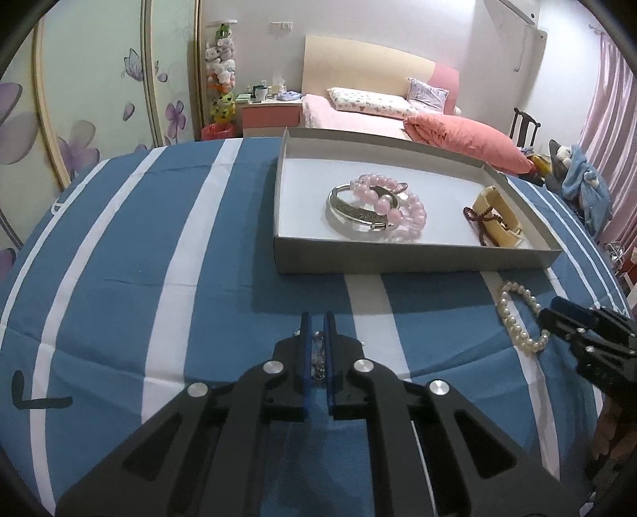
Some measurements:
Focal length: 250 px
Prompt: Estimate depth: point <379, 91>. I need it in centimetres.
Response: around 171.3 centimetres

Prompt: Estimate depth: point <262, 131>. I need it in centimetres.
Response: around 166.3 centimetres

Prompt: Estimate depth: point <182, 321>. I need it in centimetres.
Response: around 13.5 centimetres

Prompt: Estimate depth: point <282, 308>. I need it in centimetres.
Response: around 15.1 centimetres

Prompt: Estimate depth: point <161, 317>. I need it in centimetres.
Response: around 13.4 centimetres

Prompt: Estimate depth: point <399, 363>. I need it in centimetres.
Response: around 13.2 centimetres

